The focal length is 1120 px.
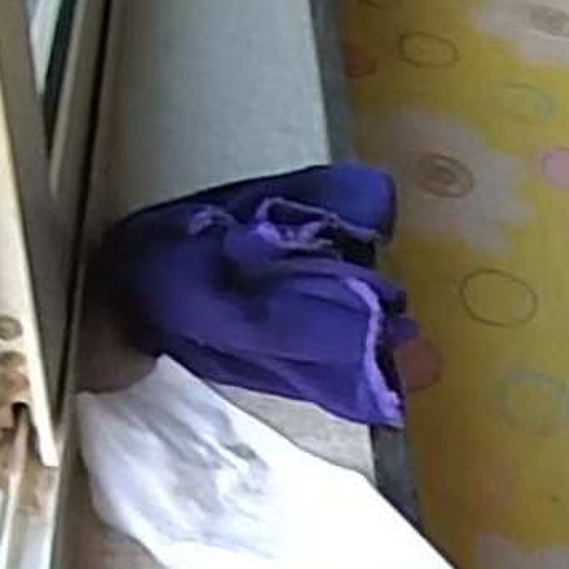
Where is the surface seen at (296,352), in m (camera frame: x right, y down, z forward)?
(0.004, 0.025, 0.419)

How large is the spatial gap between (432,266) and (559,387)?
168 millimetres

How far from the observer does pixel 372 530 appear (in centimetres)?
37.4

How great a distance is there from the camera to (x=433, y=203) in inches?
43.07

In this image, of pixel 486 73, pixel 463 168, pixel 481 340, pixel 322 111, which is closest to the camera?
pixel 322 111

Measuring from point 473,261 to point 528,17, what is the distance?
1.539 feet

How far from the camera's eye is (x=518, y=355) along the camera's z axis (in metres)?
0.949

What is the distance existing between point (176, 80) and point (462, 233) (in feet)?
1.818

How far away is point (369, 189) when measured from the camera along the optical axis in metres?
0.500

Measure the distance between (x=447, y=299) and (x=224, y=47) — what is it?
44.5cm

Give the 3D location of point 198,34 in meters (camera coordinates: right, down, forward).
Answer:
(-0.047, -0.135, 0.607)

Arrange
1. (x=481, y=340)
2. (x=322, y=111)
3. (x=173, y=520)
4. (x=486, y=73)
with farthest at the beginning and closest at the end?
1. (x=486, y=73)
2. (x=481, y=340)
3. (x=322, y=111)
4. (x=173, y=520)

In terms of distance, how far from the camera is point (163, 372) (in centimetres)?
42.9

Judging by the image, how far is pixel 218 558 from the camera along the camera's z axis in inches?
14.05

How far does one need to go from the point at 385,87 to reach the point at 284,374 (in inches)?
35.06

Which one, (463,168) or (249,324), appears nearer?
(249,324)

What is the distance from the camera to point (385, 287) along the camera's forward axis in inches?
16.93

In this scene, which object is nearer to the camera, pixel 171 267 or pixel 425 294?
pixel 171 267

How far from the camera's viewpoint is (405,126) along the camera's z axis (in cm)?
115.7

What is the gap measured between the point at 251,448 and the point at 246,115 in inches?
8.22

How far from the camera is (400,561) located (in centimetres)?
36.2

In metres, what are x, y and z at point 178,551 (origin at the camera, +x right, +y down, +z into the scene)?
(-0.034, 0.085, 0.359)

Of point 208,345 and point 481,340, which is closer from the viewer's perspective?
point 208,345
